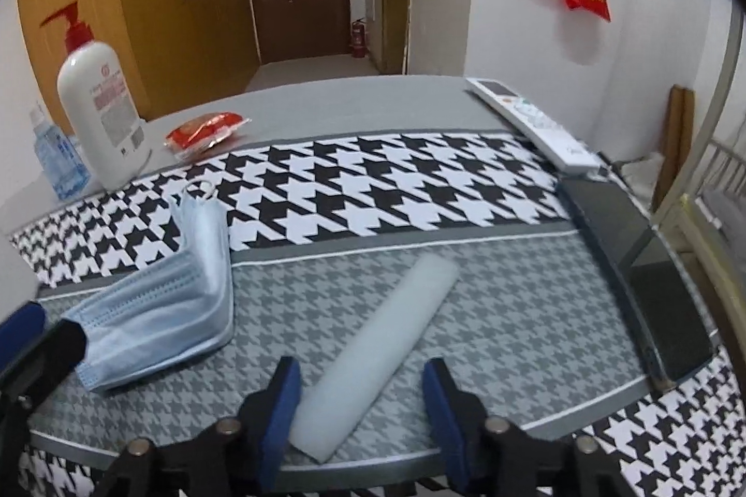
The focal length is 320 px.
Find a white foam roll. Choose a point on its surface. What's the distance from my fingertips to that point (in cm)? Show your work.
Where the fingertips would meet: at (364, 370), depth ~ 12.9 cm
White foam roll: at (330, 410), depth ~ 11.5 cm
Ahead = object depth - fingertip depth = 11.5 - 12.9 = -1.4 cm
Right of the fingertips ~ -1.3 cm
Down from the fingertips ~ 1.3 cm
Distance = sqrt(ahead**2 + right**2 + down**2) = sqrt((-1.4)**2 + (-1.3)**2 + 1.3**2) = 2.3 cm
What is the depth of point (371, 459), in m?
0.11
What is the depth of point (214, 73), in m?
1.61
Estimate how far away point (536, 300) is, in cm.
14.6
